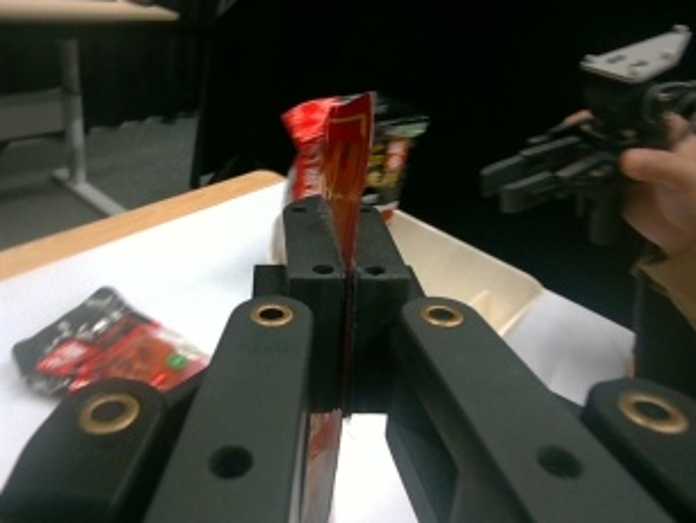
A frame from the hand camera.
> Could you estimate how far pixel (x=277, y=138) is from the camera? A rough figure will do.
62 in, roughly.
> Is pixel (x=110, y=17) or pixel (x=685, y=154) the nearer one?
Should be pixel (x=685, y=154).
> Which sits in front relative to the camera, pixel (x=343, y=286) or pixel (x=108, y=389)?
Pixel (x=108, y=389) is in front.
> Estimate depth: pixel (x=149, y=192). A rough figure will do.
77 in, roughly.
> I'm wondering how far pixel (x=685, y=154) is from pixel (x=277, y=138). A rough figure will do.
It comes to 52 in.
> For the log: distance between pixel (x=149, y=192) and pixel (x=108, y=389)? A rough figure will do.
I'd say 82 in.
